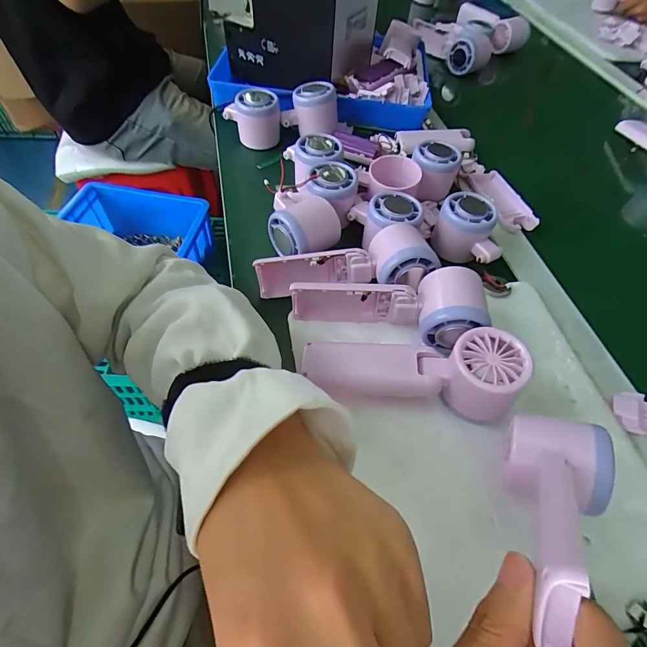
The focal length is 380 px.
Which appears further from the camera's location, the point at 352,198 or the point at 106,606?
the point at 352,198

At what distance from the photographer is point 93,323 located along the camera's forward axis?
0.848ft

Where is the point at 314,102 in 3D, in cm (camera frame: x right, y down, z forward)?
(-1.2, -27.3, 46.9)

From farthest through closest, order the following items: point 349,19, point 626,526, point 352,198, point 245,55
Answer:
point 245,55, point 349,19, point 352,198, point 626,526

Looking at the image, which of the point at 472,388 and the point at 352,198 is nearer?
the point at 472,388

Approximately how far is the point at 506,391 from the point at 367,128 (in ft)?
1.436

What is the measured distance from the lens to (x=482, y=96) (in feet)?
2.766

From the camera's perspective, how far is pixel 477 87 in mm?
782

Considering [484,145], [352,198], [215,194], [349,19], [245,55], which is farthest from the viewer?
[484,145]

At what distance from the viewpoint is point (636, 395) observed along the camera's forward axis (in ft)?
1.065

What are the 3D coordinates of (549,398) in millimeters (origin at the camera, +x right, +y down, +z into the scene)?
(188, 63, 316)

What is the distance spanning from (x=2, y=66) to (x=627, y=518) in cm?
142.9

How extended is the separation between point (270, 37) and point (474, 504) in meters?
0.584

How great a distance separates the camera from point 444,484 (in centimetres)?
28.6

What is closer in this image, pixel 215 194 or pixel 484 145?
pixel 215 194

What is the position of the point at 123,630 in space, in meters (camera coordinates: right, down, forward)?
(-0.144, 0.221, 0.274)

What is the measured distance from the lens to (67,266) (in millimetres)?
243

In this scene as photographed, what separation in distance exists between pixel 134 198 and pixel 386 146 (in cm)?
54.4

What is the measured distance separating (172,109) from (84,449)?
0.777 meters

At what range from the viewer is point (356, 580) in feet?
0.385

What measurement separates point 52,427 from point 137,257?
0.430ft

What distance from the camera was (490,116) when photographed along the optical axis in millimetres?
945

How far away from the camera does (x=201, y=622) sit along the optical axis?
333mm
